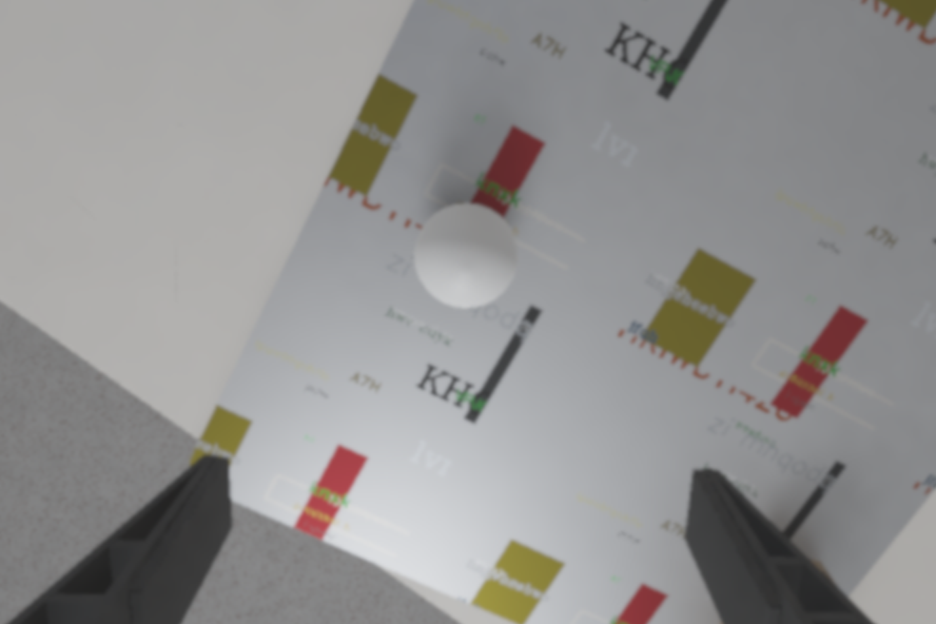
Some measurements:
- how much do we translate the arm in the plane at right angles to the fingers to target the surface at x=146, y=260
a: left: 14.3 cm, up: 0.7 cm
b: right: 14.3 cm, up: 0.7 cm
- a
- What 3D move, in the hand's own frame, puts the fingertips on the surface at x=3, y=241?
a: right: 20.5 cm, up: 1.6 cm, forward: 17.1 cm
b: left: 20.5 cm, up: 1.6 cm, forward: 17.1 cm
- b
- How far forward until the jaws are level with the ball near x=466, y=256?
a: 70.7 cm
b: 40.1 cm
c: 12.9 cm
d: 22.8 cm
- c
